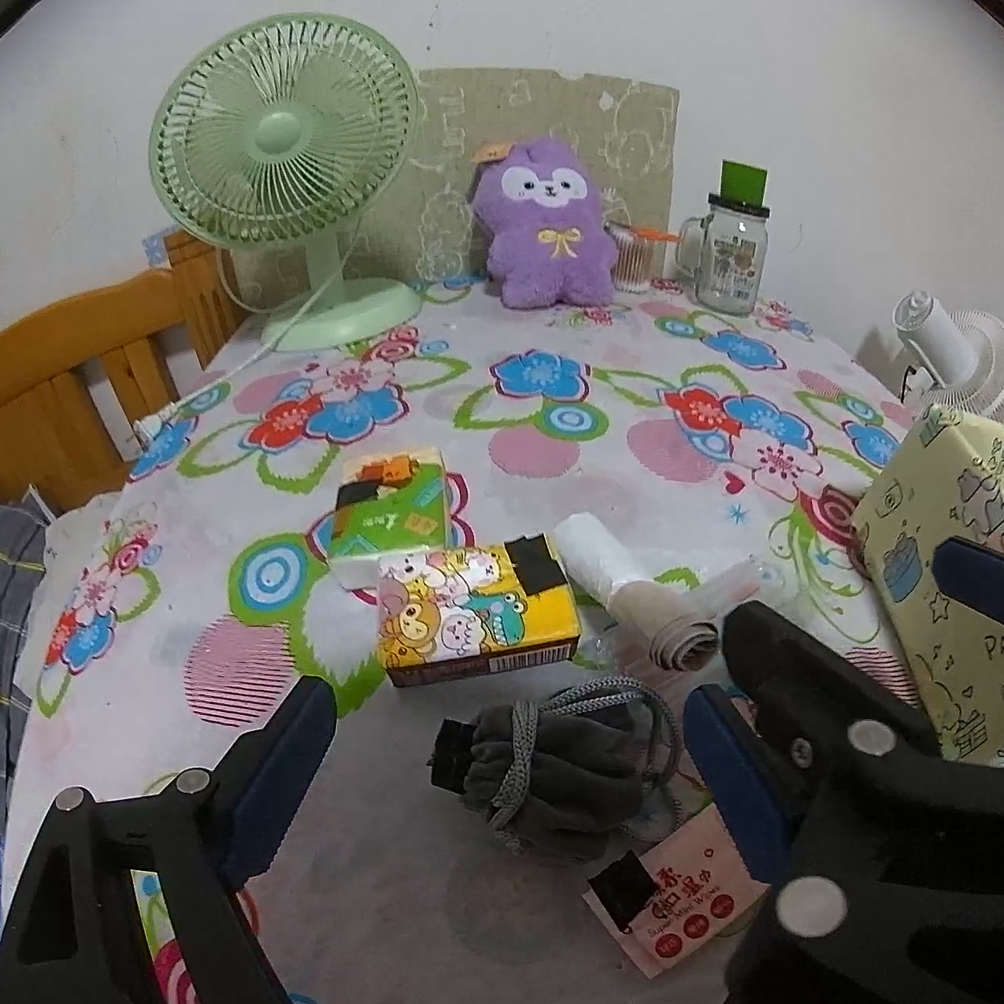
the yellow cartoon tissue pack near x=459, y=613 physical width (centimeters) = 5.1
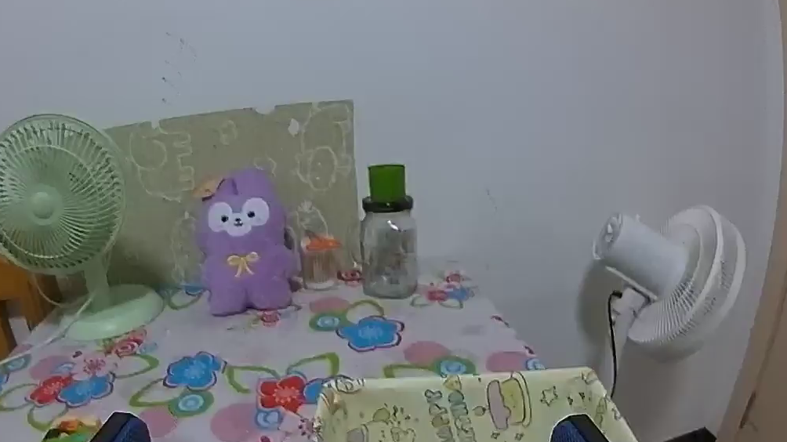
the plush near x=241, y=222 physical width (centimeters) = 12.7
